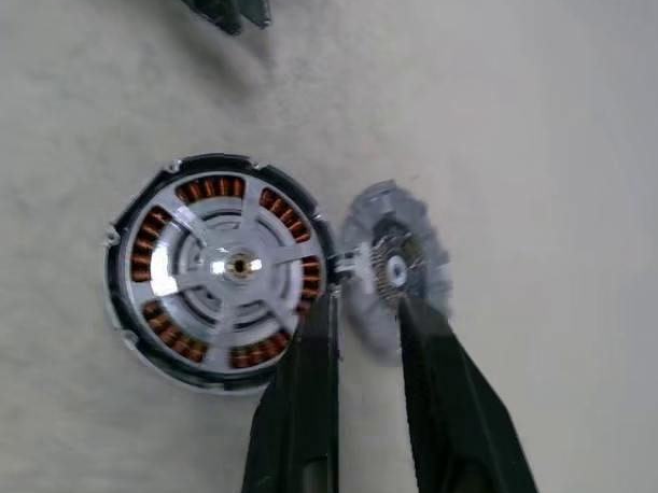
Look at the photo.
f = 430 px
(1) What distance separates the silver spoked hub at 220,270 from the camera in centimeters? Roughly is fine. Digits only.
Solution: 15
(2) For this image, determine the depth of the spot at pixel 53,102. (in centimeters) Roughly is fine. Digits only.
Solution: 15
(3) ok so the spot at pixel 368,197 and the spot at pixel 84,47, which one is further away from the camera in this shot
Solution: spot at pixel 368,197
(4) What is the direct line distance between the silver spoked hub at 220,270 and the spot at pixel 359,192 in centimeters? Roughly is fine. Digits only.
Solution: 9
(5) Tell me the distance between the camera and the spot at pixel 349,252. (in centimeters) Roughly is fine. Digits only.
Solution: 18
